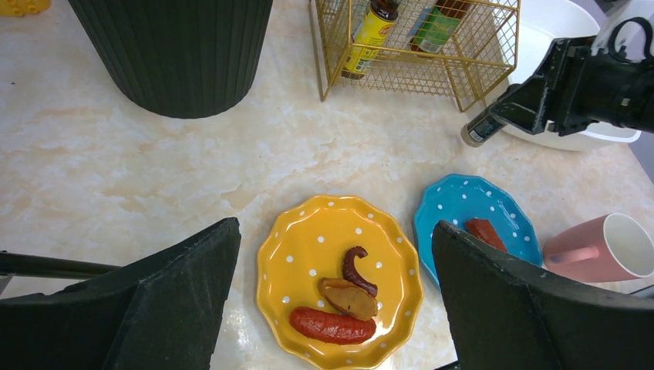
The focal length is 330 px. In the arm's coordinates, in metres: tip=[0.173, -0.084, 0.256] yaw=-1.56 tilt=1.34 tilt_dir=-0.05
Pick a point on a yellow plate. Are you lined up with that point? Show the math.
Yellow plate: at (332, 223)
Where the gripper would land if lowered vertically: (271, 298)
Error right in the image: about 0.068 m
Error up in the image: about 0.091 m
Image right, in the arm's axes = (cos(yaw), sin(yaw)) = (cos(-1.56), sin(-1.56)) = (0.011, -1.000)
Image up, in the arm's axes = (-sin(yaw), cos(yaw)) = (1.000, 0.011)
Move = error right * image right + error up * image up = 0.068 * (0.011, -1.000) + 0.091 * (1.000, 0.011) = (0.092, -0.067) m
Target = tip + move = (0.173, -0.084) + (0.092, -0.067) = (0.265, -0.151) m
Distance to move = sqrt(0.092^2 + (-0.067)^2) = 0.114 m
Lined up (within 0.02 m)? 0.114 >= 0.02, so no
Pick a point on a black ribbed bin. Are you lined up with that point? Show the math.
Black ribbed bin: at (178, 46)
Where the gripper would land if lowered vertically: (271, 298)
Error right in the image: about -0.117 m
Error up in the image: about 0.201 m
Image right, in the arm's axes = (cos(yaw), sin(yaw)) = (cos(-1.56), sin(-1.56)) = (0.011, -1.000)
Image up, in the arm's axes = (-sin(yaw), cos(yaw)) = (1.000, 0.011)
Move = error right * image right + error up * image up = -0.117 * (0.011, -1.000) + 0.201 * (1.000, 0.011) = (0.200, 0.119) m
Target = tip + move = (0.173, -0.084) + (0.200, 0.119) = (0.373, 0.035) m
Distance to move = sqrt(0.200^2 + 0.119^2) = 0.233 m
Lined up (within 0.02 m)? 0.233 >= 0.02, so no
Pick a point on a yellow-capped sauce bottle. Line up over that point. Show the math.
Yellow-capped sauce bottle: at (373, 30)
Where the gripper would land if lowered vertically: (271, 298)
Error right in the image: about 0.083 m
Error up in the image: about 0.298 m
Image right, in the arm's axes = (cos(yaw), sin(yaw)) = (cos(-1.56), sin(-1.56)) = (0.011, -1.000)
Image up, in the arm's axes = (-sin(yaw), cos(yaw)) = (1.000, 0.011)
Move = error right * image right + error up * image up = 0.083 * (0.011, -1.000) + 0.298 * (1.000, 0.011) = (0.299, -0.080) m
Target = tip + move = (0.173, -0.084) + (0.299, -0.080) = (0.472, -0.164) m
Distance to move = sqrt(0.299^2 + (-0.080)^2) = 0.310 m
Already lined up (within 0.02 m)? 0.310 >= 0.02, so no
